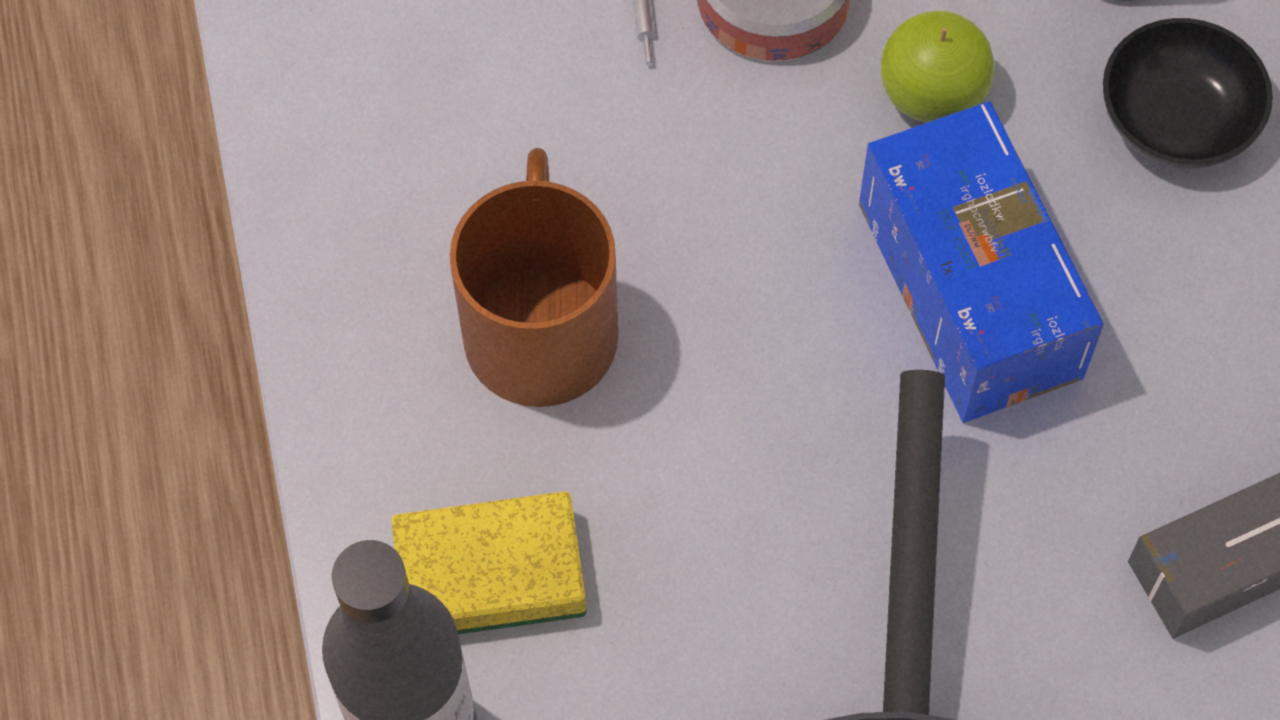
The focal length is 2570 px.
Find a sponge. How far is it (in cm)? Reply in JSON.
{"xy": [496, 560], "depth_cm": 126.1}
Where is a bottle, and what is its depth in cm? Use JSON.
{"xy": [392, 643], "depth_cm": 107.8}
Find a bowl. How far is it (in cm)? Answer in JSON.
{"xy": [1187, 92], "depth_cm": 139.4}
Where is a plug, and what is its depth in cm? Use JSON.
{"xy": [644, 26], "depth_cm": 140.7}
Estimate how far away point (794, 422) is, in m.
1.320
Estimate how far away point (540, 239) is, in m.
1.323
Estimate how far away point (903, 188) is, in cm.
129.8
